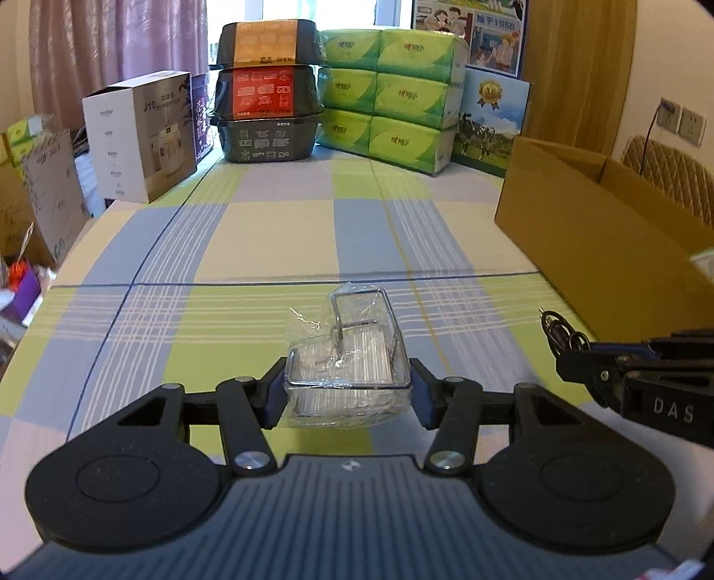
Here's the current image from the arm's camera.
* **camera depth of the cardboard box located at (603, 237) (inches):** 9.7
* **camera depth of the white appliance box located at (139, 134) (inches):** 14.0
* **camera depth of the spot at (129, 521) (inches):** 1.4
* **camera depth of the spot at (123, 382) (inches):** 8.1
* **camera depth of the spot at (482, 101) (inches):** 20.5
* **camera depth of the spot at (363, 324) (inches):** 6.1
